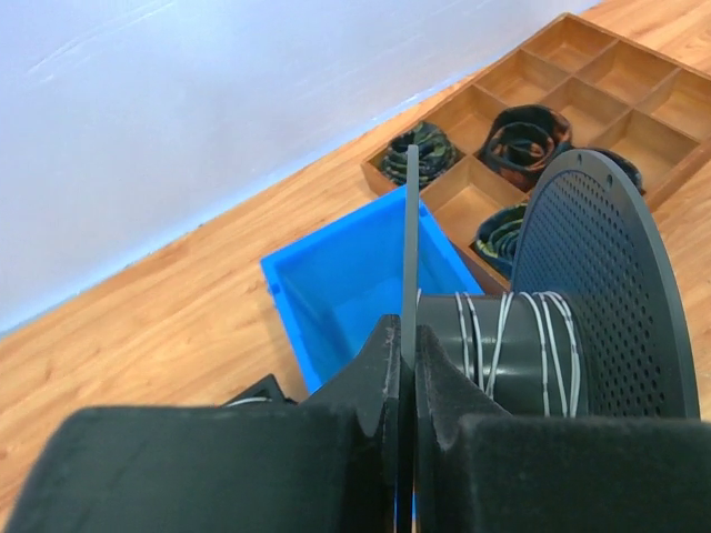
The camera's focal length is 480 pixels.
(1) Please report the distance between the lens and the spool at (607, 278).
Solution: Approximately 14.3 centimeters.
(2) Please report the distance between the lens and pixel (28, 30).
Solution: Approximately 43.9 centimeters.
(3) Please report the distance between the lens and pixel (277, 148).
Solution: Approximately 62.4 centimeters.
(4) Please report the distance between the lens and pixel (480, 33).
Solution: Approximately 62.4 centimeters.
